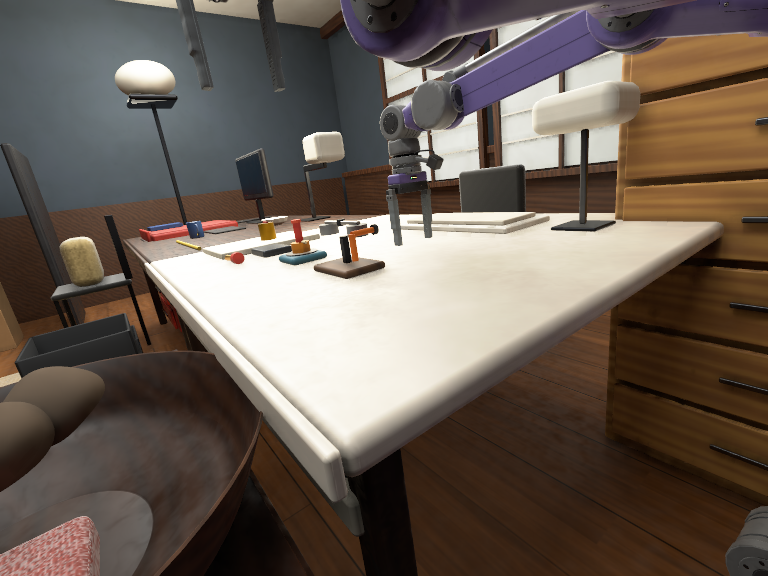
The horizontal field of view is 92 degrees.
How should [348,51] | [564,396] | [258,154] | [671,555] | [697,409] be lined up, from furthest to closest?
[348,51] > [258,154] > [564,396] > [697,409] > [671,555]

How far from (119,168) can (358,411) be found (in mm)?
5038

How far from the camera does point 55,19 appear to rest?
12.059 feet

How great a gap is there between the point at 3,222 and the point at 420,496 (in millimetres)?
4736

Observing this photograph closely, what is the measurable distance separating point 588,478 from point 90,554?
1.239m

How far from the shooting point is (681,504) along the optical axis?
0.996 m

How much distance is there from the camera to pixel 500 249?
0.878m

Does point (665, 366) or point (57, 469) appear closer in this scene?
point (57, 469)

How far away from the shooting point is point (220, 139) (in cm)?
471.9

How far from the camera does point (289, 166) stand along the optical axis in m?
5.305

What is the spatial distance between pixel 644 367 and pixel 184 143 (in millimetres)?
5066

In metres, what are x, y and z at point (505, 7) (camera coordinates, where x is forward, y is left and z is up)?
(0.222, -0.073, 0.168)

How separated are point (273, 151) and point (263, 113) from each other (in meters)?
0.488

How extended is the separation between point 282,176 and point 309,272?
4796 mm

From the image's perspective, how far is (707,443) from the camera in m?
1.002

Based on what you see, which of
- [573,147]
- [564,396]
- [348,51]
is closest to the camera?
[564,396]

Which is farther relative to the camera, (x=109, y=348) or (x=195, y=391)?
(x=109, y=348)

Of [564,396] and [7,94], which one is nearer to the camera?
[564,396]

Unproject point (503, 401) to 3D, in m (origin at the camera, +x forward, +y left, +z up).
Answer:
(1.526, -0.492, -0.467)

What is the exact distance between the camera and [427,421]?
0.337m

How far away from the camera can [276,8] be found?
4552mm

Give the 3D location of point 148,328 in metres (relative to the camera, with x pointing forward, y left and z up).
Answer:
(3.089, 1.964, -0.338)

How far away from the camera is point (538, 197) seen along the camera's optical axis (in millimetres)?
3316
